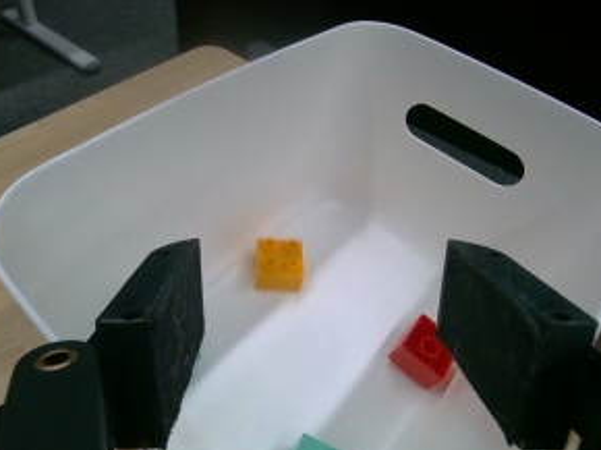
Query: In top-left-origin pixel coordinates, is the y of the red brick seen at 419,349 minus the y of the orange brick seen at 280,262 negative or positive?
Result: positive
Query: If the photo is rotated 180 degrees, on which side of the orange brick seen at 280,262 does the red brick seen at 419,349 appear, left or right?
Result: left
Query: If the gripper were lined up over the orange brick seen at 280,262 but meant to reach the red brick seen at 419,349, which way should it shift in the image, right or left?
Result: right
